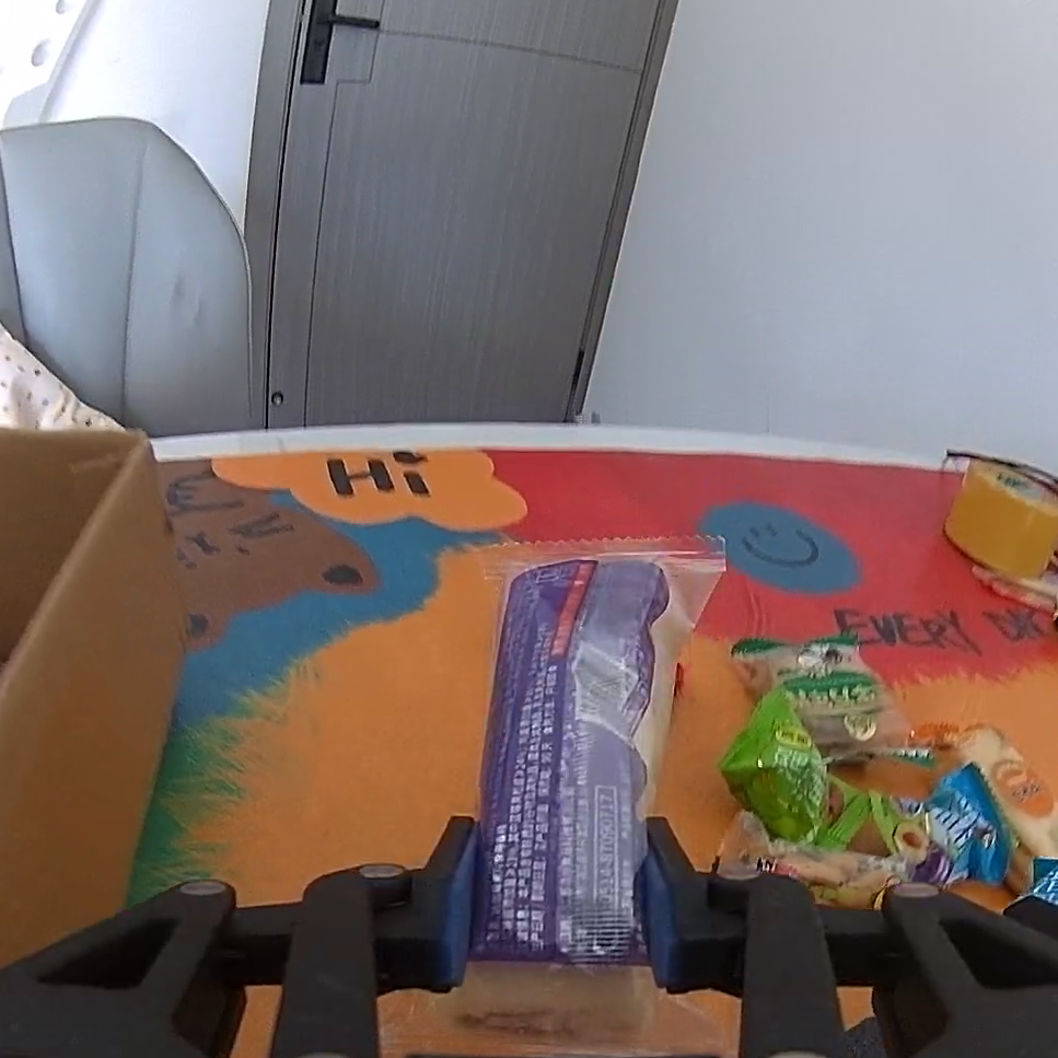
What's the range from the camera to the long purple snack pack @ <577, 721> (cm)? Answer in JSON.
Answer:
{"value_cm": 14.9}
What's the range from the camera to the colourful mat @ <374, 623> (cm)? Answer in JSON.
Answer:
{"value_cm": 31.2}
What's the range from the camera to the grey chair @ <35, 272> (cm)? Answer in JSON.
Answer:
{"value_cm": 60.4}
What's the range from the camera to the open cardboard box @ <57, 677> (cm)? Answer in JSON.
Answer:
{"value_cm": 14.4}
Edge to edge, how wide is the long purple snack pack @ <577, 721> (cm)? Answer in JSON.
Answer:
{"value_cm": 2.9}
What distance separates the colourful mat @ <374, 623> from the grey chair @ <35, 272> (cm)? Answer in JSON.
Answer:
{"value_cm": 62.6}
